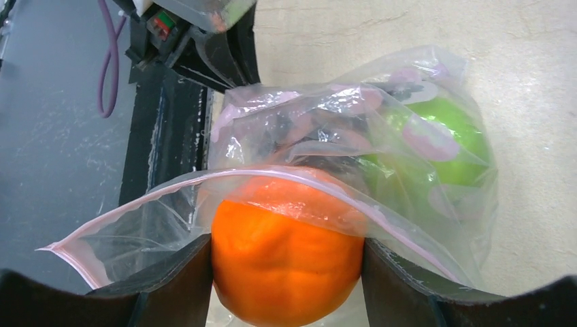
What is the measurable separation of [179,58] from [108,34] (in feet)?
1.134

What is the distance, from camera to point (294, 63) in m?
0.310

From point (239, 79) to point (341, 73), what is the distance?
4.59 inches

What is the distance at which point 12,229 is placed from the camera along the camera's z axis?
0.430 meters

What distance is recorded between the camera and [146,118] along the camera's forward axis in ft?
1.217

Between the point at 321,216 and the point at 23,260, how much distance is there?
48.9cm

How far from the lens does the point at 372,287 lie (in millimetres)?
117

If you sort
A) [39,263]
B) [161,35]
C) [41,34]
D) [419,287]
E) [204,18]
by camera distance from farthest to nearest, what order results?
[41,34], [39,263], [161,35], [204,18], [419,287]

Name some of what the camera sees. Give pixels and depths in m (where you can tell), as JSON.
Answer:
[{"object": "orange", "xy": [286, 262], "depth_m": 0.117}, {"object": "green apple", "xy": [449, 136]}]

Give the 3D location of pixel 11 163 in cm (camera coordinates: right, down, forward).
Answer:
(-45.8, -0.7, 47.5)

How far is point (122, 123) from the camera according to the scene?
1.275ft

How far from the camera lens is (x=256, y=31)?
1.124 ft

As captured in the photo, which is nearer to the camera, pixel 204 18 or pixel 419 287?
pixel 419 287

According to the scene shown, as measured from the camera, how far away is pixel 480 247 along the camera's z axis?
8.09 inches

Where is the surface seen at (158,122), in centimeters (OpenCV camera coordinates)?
(-16.6, -5.5, 36.2)

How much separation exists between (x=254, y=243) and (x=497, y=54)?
0.245 meters

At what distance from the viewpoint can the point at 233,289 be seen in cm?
11.9

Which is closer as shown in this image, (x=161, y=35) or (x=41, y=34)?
(x=161, y=35)
